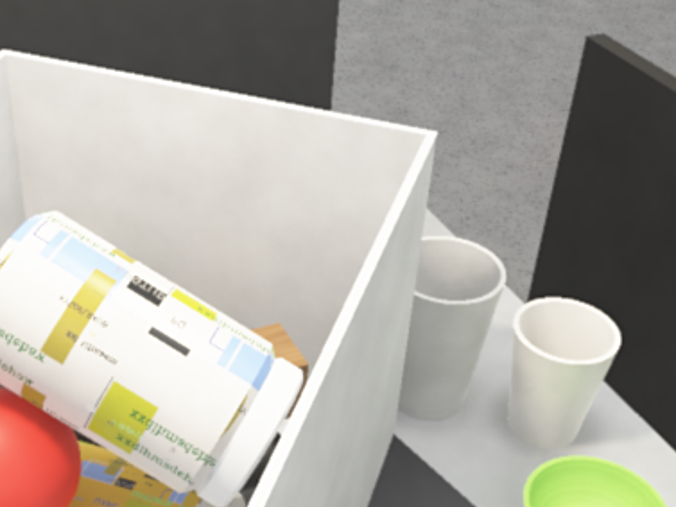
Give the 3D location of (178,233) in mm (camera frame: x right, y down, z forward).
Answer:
(-98, -12, 657)

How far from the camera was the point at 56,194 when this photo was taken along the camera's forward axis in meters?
0.667

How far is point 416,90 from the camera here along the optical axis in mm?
2510

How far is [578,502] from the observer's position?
25.75 inches

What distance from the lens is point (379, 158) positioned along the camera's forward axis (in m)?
0.590

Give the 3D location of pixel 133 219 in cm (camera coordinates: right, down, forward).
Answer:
(-12.7, -2.1, 66.1)

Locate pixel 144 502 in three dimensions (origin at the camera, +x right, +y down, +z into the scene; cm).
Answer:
(-9.4, 12.2, 51.6)

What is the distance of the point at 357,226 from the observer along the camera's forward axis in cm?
61.7

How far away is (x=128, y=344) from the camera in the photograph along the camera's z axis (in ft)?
1.455

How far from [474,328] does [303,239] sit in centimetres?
12.1

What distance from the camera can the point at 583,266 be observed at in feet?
3.526

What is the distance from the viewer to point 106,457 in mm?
542

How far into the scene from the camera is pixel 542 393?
668mm
